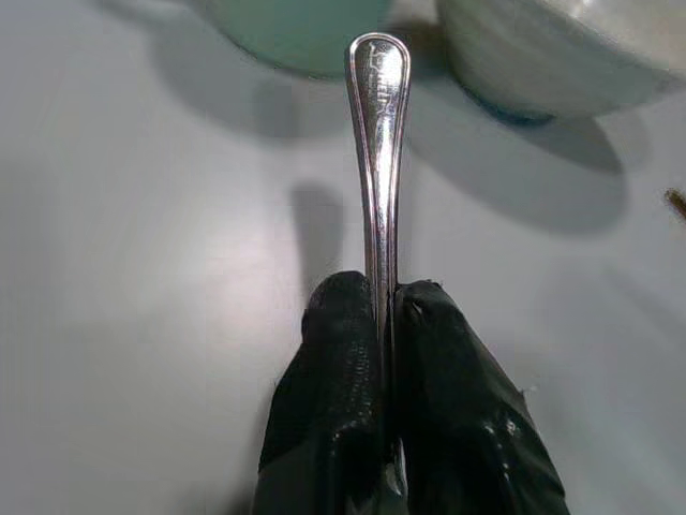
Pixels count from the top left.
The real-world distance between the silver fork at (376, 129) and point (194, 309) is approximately 7.3 cm.
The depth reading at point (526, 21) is 15.9 cm.
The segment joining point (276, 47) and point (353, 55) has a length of 8.4 cm.
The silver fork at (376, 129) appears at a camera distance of 10.1 cm.
